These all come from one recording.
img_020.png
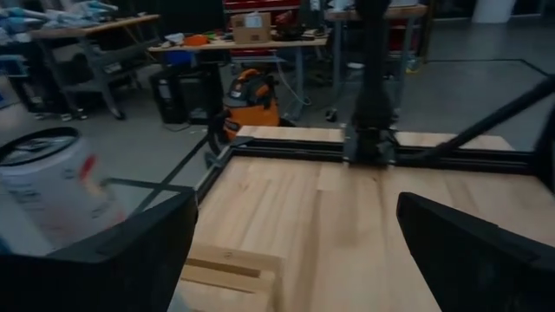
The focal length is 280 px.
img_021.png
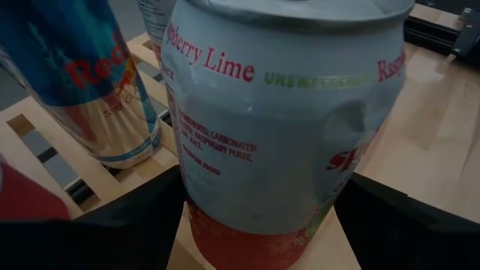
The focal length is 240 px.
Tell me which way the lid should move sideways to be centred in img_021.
left
